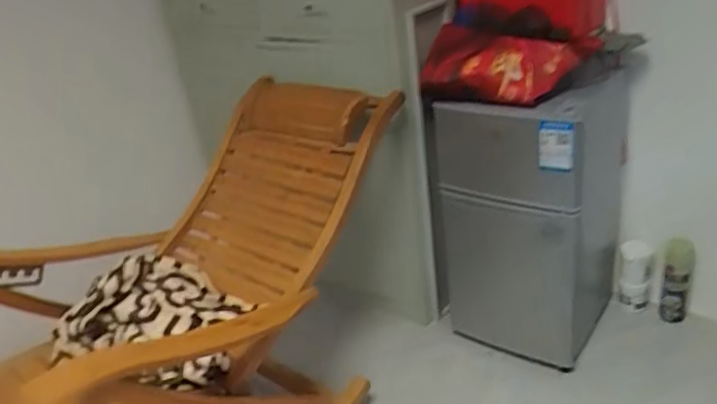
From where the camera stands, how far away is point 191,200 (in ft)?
4.042

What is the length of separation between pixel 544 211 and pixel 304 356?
0.692 metres

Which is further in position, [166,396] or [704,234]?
[704,234]

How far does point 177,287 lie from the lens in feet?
3.614

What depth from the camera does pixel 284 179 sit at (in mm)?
1172

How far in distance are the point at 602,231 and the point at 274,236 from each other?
754 millimetres

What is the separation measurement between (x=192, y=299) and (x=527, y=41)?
74.9 centimetres

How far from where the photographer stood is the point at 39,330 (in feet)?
3.742

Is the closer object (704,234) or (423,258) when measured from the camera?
(423,258)

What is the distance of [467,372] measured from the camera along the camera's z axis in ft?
4.484

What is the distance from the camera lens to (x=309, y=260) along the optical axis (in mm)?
1117

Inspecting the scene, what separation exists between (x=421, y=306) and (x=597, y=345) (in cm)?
41.5

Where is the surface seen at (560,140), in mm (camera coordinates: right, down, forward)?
(350, -106, 1030)

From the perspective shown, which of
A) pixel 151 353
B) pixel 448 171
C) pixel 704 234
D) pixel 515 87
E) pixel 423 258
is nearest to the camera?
pixel 151 353

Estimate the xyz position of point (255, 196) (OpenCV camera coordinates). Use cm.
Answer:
(-20.8, -1.1, 120.6)

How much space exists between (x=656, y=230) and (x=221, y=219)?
1.260 m

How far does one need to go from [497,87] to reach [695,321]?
795 mm

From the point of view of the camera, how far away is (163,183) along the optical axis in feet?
3.890

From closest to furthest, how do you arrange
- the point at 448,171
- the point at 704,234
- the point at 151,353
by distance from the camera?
the point at 151,353, the point at 448,171, the point at 704,234

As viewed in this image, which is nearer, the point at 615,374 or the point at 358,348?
the point at 615,374

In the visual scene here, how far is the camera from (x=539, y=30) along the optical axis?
1.012m

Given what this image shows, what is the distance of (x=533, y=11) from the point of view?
3.217ft

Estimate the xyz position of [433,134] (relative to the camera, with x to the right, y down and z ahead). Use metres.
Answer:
(0.151, -0.136, 1.198)
